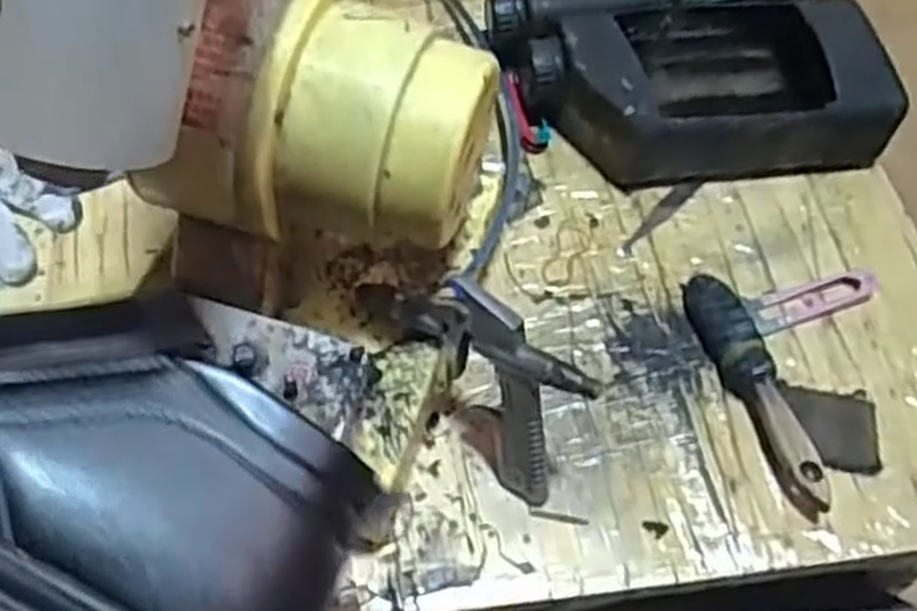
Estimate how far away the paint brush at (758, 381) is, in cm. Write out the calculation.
Opposite edges: (697, 274), (825, 512)
Actual size across the view: about 15.1 cm
Size in pixels = sqrt((825 - 697)^2 + (512 - 274)^2) = 270 px
Focal length: about 930 px
Depth = focal length * actual size / size in pixels = 930 * 15.1 / 270 = 52.0 cm
